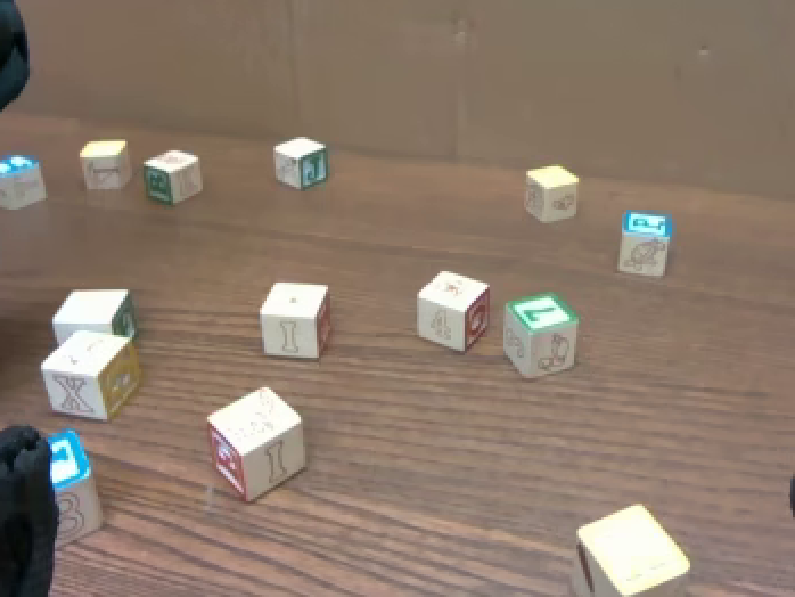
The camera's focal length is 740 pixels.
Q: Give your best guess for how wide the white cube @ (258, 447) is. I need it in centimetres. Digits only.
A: 4.0
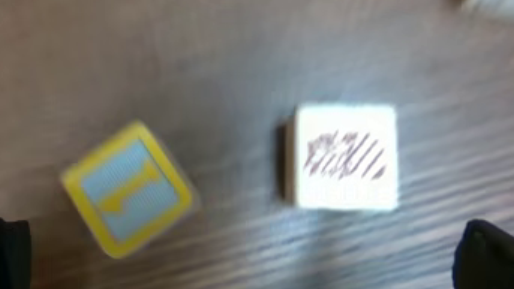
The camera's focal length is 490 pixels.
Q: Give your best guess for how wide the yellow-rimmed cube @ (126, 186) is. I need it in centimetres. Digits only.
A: 3.0
